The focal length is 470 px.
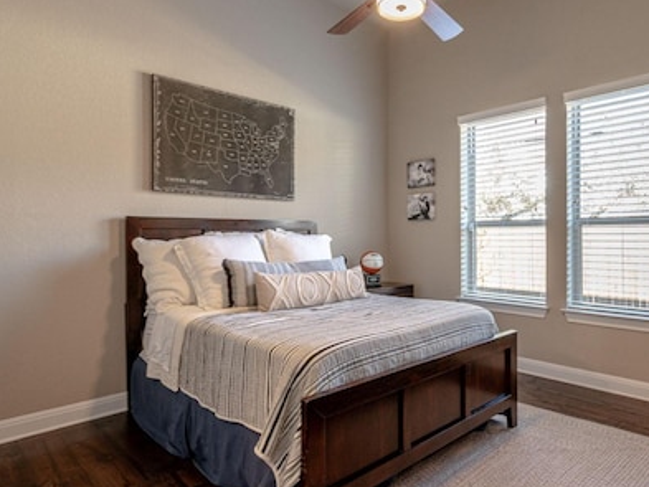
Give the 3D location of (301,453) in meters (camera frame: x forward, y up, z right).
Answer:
(1.69, -0.74, -0.07)

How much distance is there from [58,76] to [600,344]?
385cm

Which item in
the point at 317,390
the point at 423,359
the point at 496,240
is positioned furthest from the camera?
the point at 496,240

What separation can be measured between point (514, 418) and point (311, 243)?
172 cm

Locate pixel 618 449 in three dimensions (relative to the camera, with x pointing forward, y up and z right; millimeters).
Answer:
(2224, -1041, 1484)

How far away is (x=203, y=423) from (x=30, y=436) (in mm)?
1232

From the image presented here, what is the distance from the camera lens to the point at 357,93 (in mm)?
4351

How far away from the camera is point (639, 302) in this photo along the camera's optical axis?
9.50ft

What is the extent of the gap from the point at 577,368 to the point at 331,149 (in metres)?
2.68

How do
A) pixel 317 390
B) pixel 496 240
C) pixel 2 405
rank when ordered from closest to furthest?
pixel 317 390
pixel 2 405
pixel 496 240

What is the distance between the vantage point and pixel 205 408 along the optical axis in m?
2.21

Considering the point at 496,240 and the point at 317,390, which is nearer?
the point at 317,390

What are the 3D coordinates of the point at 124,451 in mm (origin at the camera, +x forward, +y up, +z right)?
(2578, -1063, -1004)

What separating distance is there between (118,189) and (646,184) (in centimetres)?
343

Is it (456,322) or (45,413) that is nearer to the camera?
(456,322)

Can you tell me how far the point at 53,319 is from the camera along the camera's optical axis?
2.92 m

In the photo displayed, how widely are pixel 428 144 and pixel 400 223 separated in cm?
82

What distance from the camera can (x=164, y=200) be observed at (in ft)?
10.8

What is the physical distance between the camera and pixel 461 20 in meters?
3.86

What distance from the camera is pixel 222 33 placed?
3495mm

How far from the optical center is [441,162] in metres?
4.09

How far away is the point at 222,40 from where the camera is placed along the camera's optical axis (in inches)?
138

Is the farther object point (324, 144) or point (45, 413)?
point (324, 144)
